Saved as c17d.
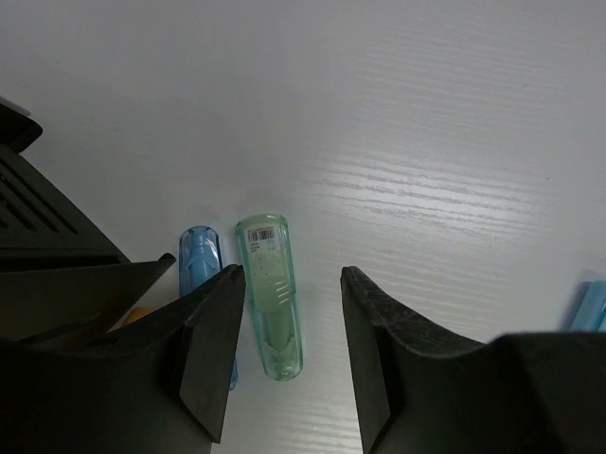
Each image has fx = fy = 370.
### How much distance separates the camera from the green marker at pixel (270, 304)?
Roughly 0.186 m

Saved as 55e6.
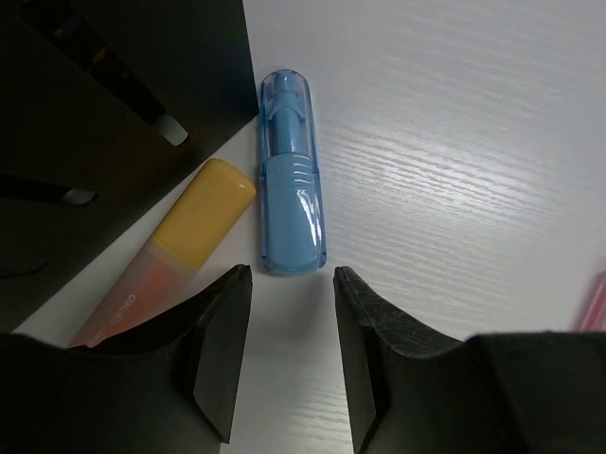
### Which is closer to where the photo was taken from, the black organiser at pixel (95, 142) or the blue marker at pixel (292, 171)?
The black organiser

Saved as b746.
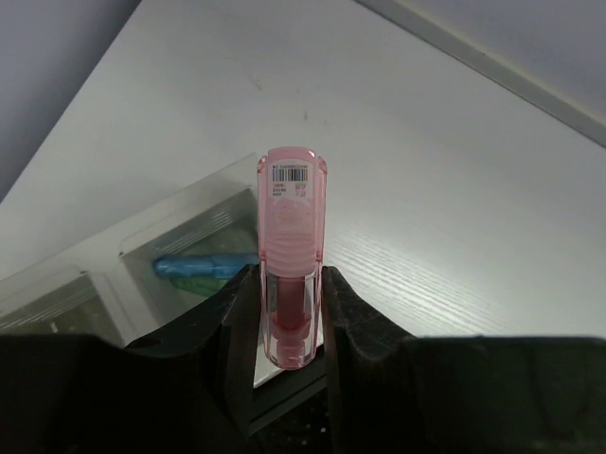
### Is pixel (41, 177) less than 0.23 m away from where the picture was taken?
No

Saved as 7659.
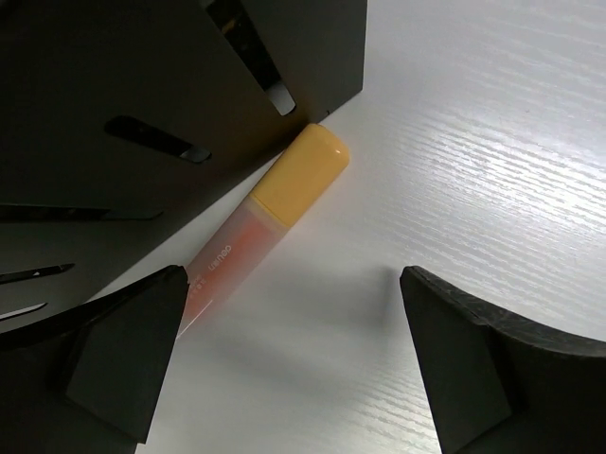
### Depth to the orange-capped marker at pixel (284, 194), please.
Roughly 0.151 m

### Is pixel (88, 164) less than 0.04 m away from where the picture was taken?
No

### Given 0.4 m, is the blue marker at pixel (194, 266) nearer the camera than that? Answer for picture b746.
Yes

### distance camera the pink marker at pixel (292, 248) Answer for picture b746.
Roughly 0.134 m

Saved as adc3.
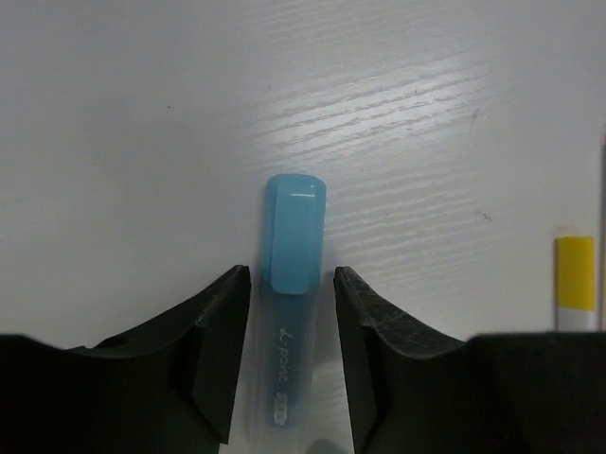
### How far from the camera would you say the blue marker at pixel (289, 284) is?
Roughly 0.135 m

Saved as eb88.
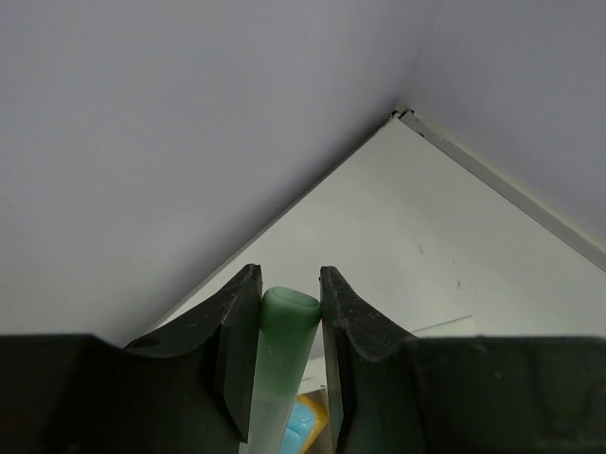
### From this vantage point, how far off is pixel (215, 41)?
Roughly 0.188 m

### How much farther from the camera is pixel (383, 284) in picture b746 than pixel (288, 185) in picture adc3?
0.192 m

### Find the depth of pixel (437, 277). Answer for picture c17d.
Roughly 0.196 m

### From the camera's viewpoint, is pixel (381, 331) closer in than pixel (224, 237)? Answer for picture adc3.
Yes

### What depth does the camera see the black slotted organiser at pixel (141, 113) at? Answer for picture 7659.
Roughly 0.077 m

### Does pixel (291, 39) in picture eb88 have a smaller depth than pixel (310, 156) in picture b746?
No

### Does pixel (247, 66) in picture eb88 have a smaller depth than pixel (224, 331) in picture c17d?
No

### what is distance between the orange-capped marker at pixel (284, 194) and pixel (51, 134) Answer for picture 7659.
Roughly 0.093 m

